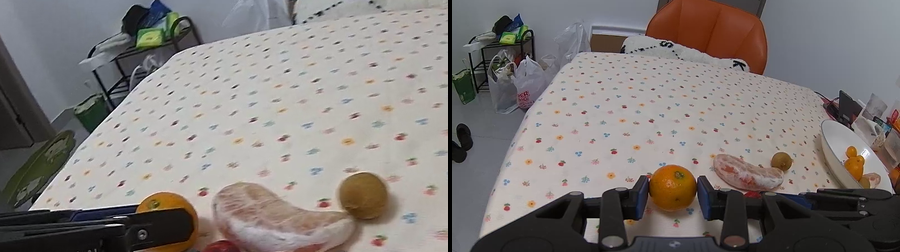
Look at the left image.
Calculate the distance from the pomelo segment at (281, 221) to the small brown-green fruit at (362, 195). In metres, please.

approx 0.045 m

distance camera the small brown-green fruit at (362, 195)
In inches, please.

About 7.6 in from the camera.

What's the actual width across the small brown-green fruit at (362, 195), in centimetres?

Maybe 2.7 cm.

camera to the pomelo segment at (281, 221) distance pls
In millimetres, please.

I'd estimate 197 mm.

